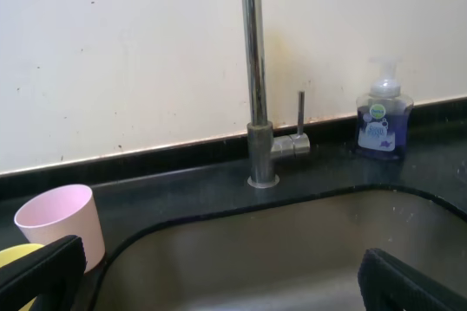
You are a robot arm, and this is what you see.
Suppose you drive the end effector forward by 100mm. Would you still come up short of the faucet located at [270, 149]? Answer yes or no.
Yes
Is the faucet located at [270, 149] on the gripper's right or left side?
Right
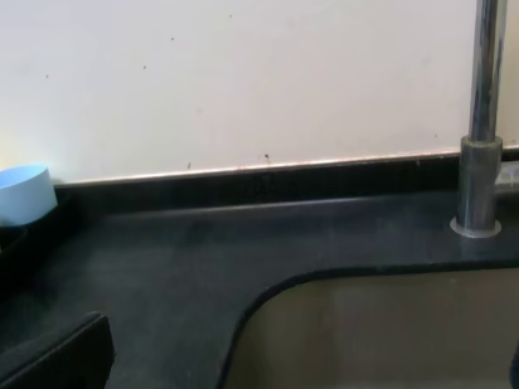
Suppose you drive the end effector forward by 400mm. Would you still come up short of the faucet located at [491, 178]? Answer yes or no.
No
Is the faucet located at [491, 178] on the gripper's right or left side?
Right
